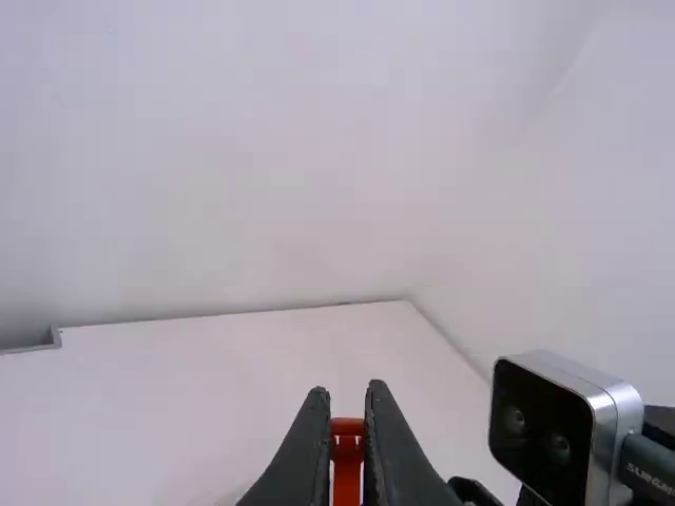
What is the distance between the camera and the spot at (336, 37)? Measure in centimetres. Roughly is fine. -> About 49 cm
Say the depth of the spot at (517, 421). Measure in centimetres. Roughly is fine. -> About 15 cm
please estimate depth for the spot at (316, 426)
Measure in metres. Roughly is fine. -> About 0.07 m
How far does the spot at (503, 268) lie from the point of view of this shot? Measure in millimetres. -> About 926 mm
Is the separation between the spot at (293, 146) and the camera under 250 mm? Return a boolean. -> False
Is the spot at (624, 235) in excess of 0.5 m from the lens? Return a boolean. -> True
